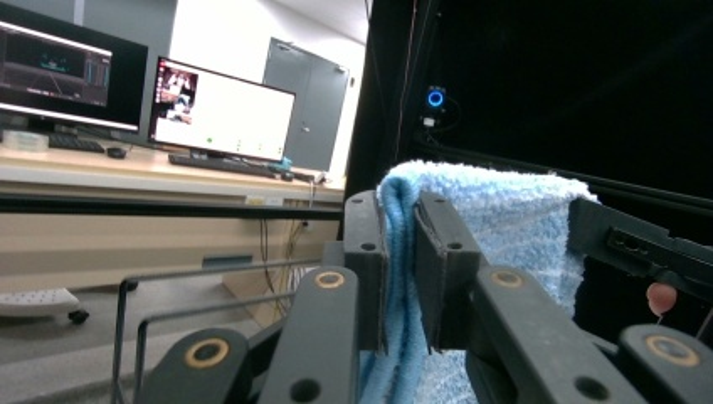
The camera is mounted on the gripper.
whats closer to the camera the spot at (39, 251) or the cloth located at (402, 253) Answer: cloth located at (402, 253)
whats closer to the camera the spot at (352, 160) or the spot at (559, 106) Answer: spot at (559, 106)
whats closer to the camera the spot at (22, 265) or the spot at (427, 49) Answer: spot at (22, 265)
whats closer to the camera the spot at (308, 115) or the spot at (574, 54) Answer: spot at (574, 54)
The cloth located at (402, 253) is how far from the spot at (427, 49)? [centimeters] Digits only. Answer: 145.9
